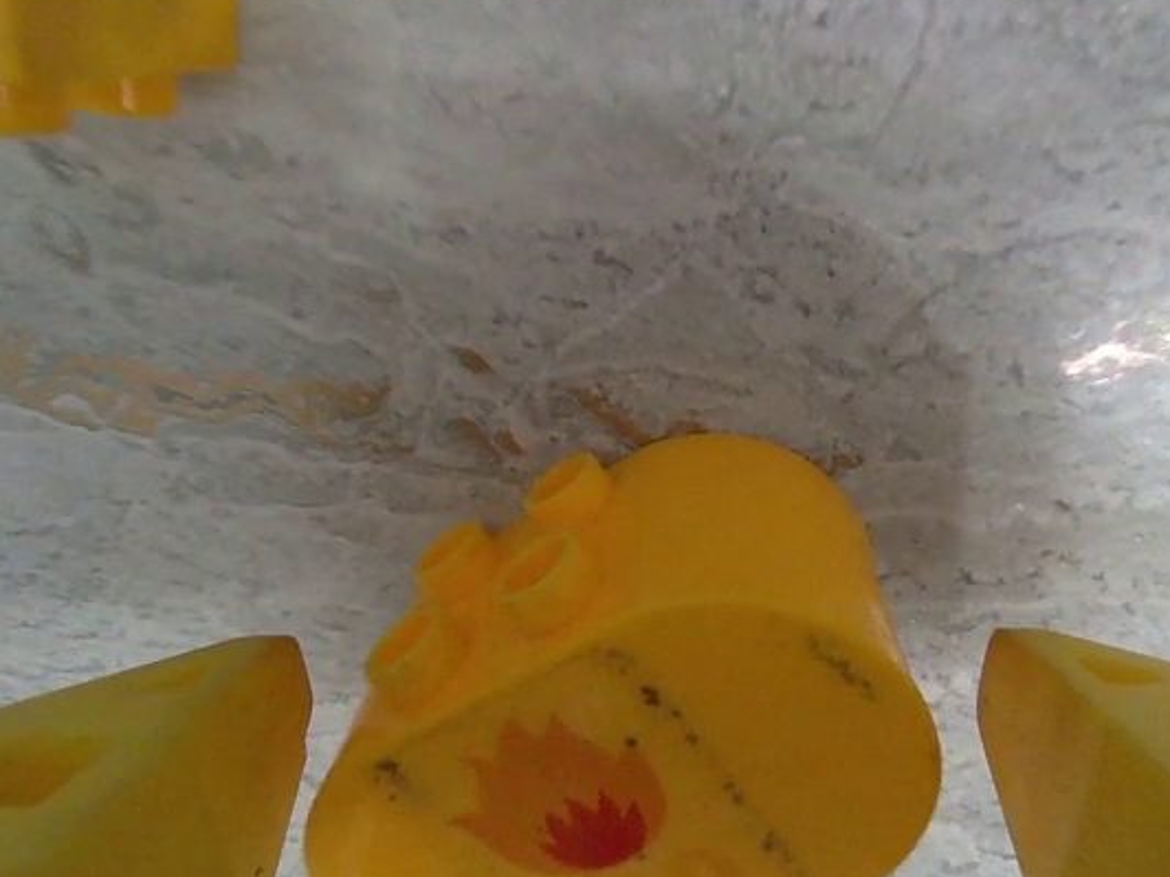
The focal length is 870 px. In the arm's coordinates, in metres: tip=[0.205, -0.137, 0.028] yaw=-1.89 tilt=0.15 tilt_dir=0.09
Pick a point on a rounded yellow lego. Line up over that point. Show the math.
Rounded yellow lego: at (682, 598)
Going straight down, the gripper lands at: (638, 681)
Error right in the picture: about 0.005 m
Error up in the picture: about 0.021 m
Picture right, in the arm's axes = (cos(yaw), sin(yaw)) = (cos(-1.89), sin(-1.89)) = (-0.314, -0.949)
Picture up, in the arm's axes = (-sin(yaw), cos(yaw)) = (0.949, -0.314)
Move = error right * picture right + error up * picture up = 0.005 * (-0.314, -0.949) + 0.021 * (0.949, -0.314) = (0.018, -0.011) m
New position = tip + move = (0.205, -0.137) + (0.018, -0.011) = (0.223, -0.148) m
Length of the move = sqrt(0.018^2 + (-0.011)^2) = 0.021 m
Lined up before moving (within 0.02 m)? 0.021 >= 0.02, so no
